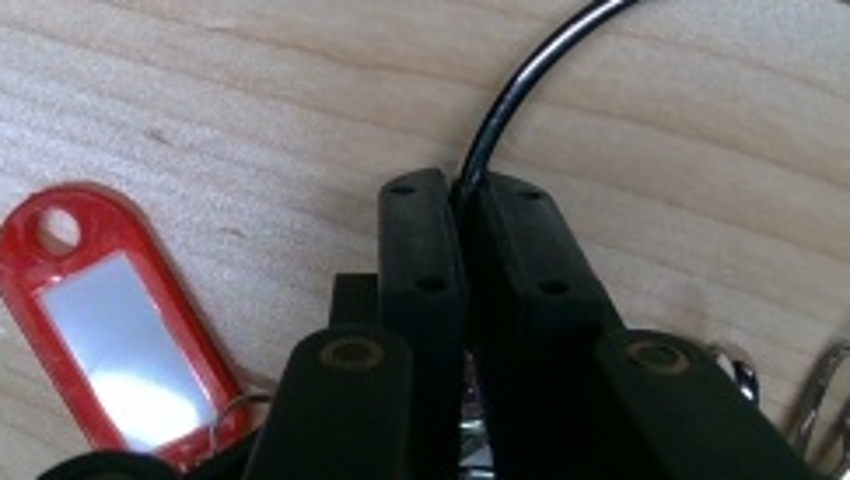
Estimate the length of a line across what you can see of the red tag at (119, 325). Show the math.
Real size ≈ 2.3 cm
Endpoints: (47, 369), (182, 288)
Apparent size = √((182 − 47)² + (369 − 288)²) = 157 px
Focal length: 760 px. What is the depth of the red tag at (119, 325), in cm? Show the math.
Distance = focal length × real size / apparent size = 760 × 2.3 / 157 = 11.1 cm
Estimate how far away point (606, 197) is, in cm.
10.7
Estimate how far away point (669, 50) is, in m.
0.10
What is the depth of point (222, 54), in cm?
10.1
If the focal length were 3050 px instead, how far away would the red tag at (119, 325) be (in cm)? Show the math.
Distance = focal length × real size / apparent size = 3050 × 2.3 / 157 = 44.7 cm
